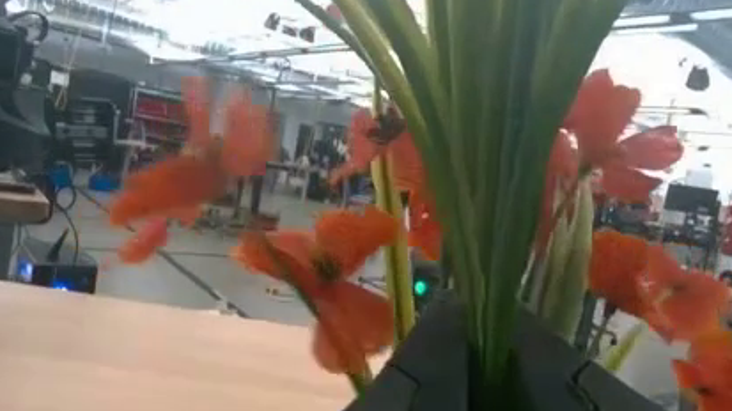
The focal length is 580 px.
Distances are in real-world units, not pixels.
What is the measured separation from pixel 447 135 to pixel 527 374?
4.0 cm

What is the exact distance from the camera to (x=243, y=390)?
301mm

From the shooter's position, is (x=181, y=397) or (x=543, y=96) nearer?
(x=543, y=96)

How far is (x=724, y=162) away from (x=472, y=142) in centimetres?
431.0

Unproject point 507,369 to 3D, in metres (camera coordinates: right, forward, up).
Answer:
(0.020, 0.078, -0.023)

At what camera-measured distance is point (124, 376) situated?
0.963 feet

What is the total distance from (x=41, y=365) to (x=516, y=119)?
0.284 m

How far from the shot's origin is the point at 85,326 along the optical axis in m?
0.353

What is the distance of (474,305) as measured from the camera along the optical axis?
9.1 centimetres

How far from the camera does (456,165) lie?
3.60 inches

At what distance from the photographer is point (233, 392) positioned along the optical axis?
29.6 cm

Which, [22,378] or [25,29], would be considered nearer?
[22,378]

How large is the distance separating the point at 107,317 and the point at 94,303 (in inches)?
1.20

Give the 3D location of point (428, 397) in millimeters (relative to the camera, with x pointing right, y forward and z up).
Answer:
(7, 65, -22)

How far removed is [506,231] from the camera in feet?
0.294

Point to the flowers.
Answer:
(327, 268)

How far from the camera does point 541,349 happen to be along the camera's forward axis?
0.077m
